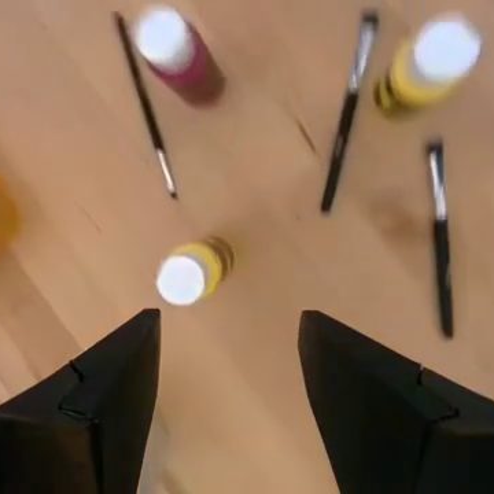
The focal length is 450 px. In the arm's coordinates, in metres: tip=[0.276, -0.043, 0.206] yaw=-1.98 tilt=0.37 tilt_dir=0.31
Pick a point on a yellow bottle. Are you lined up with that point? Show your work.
Yellow bottle: at (194, 269)
Going straight down, the gripper lands at: (279, 257)
Gap right in the image: about -0.038 m
Gap up in the image: about 0.001 m
Image right, in the arm's axes = (cos(yaw), sin(yaw)) = (cos(-1.98), sin(-1.98)) = (-0.398, -0.917)
Image up, in the arm's axes = (-sin(yaw), cos(yaw)) = (0.917, -0.398)
Move = gap right * image right + gap up * image up = -0.038 * (-0.398, -0.917) + 0.001 * (0.917, -0.398) = (0.016, 0.034) m
Goal = tip + move = (0.276, -0.043) + (0.016, 0.034) = (0.292, -0.009) m
Length of the move = sqrt(0.016^2 + 0.034^2) = 0.038 m
Lined up (within 0.02 m)? 0.038 >= 0.02, so no
